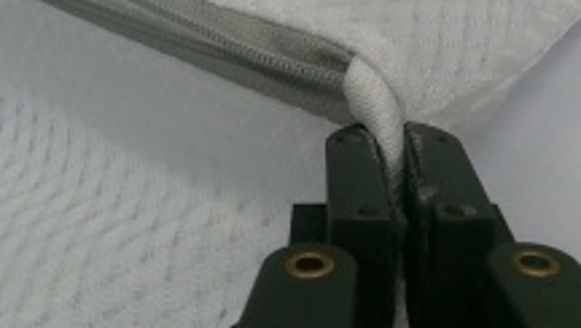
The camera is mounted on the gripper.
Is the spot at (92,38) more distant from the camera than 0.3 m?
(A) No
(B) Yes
(A) No
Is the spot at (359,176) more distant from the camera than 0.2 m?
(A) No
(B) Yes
(A) No
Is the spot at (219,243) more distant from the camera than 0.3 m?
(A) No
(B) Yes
(A) No
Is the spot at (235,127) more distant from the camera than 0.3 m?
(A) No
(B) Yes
(A) No
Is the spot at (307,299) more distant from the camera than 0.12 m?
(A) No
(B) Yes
(A) No
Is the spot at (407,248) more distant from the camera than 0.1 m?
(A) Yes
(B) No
(B) No
